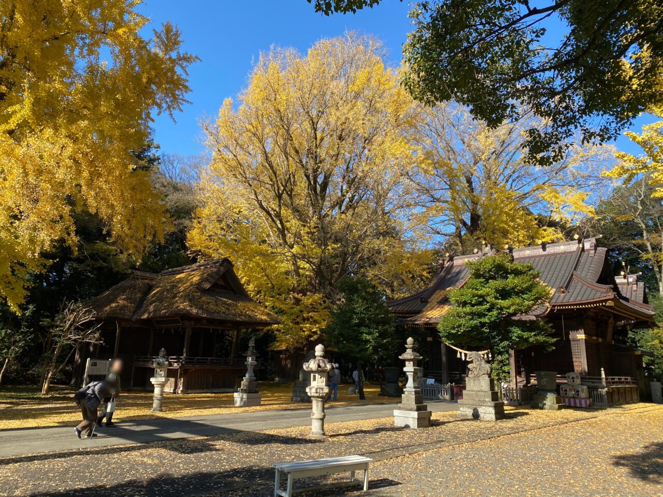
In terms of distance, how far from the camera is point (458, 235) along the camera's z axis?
27516 millimetres

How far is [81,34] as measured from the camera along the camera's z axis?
11.7 meters

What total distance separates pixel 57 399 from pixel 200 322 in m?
5.72

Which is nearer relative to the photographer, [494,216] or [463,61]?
[463,61]

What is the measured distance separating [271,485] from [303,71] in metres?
17.4

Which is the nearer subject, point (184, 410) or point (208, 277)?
point (184, 410)

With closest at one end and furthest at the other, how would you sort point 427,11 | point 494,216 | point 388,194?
1. point 427,11
2. point 388,194
3. point 494,216

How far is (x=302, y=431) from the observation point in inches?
368

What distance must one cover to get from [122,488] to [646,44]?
1354cm

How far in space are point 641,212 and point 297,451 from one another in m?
32.3

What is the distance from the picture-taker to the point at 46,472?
5637 millimetres

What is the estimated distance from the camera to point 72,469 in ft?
19.0

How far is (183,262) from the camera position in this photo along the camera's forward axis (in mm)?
27000

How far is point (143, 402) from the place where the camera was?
48.9 feet

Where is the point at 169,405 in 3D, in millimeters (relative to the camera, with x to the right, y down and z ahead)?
(-5247, 5079, 13836)

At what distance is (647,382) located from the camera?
2133 centimetres

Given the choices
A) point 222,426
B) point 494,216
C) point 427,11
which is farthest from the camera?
point 494,216

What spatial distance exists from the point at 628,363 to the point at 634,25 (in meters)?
18.3

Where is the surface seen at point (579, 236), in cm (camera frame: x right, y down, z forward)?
(1484, -73, 2559)

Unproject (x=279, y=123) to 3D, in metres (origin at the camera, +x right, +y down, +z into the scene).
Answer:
(-2.22, -5.38, 18.42)

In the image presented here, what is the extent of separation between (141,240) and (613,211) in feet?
106

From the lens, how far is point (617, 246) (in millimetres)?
33062

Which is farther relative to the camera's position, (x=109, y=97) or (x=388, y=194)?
(x=388, y=194)
